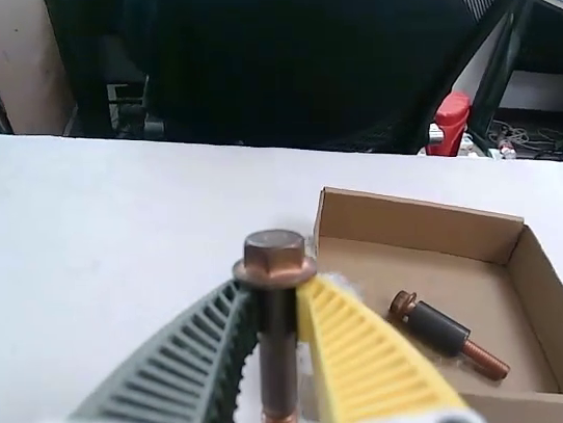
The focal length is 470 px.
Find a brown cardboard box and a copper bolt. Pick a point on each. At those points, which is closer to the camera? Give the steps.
Brown cardboard box: at (477, 265), depth ≈ 35.4 cm
Copper bolt: at (429, 324), depth ≈ 28.2 cm
Comparison: 28.2 < 35.4
Answer: copper bolt
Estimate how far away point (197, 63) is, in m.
0.583
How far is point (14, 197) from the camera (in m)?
0.354
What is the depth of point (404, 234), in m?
0.354
